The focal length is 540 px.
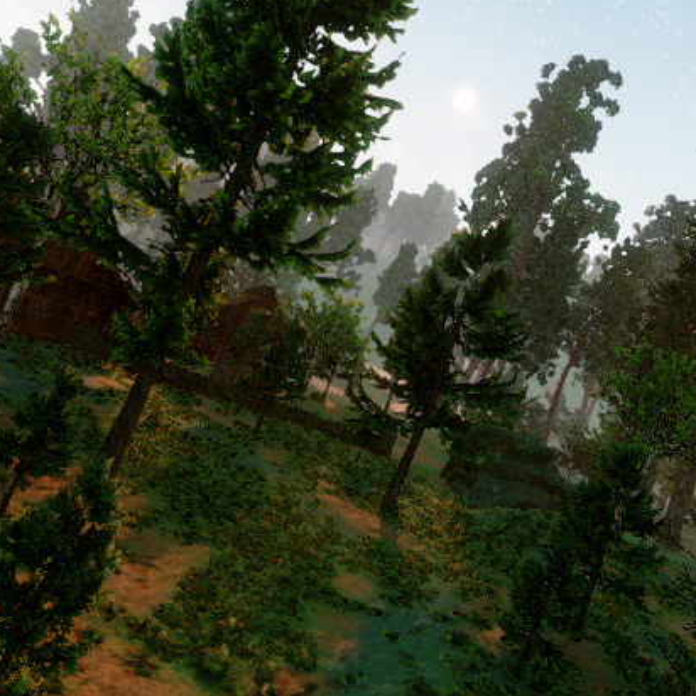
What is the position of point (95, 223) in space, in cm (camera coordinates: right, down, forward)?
(-691, -342, 1452)

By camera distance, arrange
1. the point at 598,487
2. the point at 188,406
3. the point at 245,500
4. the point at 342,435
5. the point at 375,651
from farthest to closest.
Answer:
the point at 342,435 > the point at 188,406 > the point at 245,500 > the point at 598,487 > the point at 375,651

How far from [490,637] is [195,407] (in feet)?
58.7

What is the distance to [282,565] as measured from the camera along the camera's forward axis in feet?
57.4

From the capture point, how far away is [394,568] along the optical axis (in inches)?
781

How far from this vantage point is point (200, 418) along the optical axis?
86.1 ft

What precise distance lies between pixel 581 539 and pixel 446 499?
50.2ft

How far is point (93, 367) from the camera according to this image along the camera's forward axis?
2630 cm

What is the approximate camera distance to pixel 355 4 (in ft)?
45.3

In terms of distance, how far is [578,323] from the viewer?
6552cm

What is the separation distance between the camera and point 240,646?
491 inches

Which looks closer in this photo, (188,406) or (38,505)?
(38,505)

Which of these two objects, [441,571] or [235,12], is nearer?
[235,12]

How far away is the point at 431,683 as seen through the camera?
12.5m

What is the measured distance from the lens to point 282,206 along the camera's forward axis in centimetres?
1315

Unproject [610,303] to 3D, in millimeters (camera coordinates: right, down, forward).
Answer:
(32363, -5683, 66593)

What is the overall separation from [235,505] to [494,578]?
1006 cm

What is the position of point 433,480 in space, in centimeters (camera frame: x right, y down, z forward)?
(563, 865, 3660)

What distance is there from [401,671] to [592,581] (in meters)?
7.52

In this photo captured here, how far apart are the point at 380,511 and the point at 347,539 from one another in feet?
13.2

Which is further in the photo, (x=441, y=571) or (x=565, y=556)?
(x=441, y=571)

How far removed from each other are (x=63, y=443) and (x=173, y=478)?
6515 mm

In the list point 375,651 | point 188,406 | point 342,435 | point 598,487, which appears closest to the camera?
point 375,651
